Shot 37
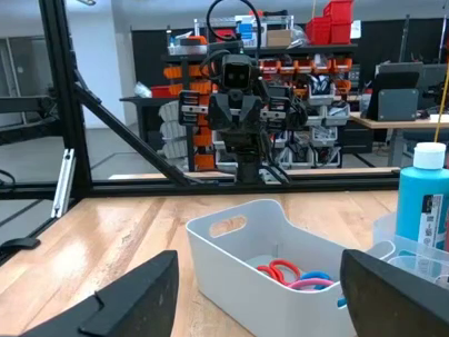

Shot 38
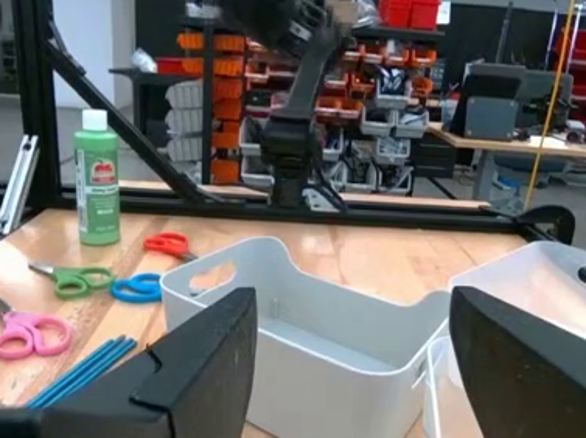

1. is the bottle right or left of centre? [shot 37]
right
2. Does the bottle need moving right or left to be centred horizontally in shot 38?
right
